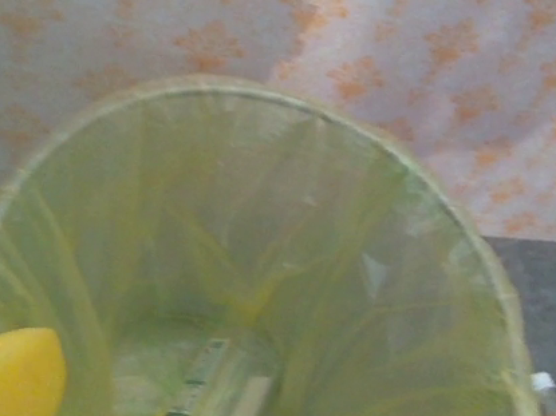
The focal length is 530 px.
1. If the bottle near (212,392) were removed, would the number of items to the left of the gripper, from the camera's view, go down?
yes
2. If the gripper slid straight sideways into the bottle near (212,392), which side of the bottle near (212,392), as the camera sees it, would not take the hit, right or left?
left
